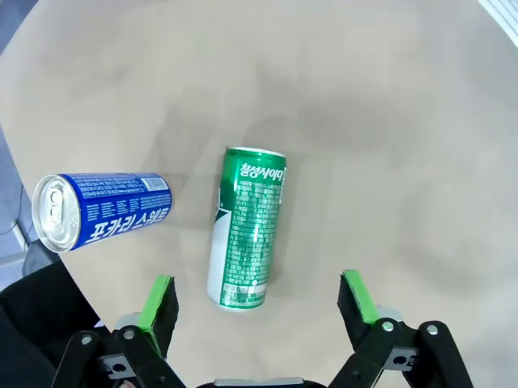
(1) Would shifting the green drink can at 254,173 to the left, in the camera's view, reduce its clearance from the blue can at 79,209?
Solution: yes
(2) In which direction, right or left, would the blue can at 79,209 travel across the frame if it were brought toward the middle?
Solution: right
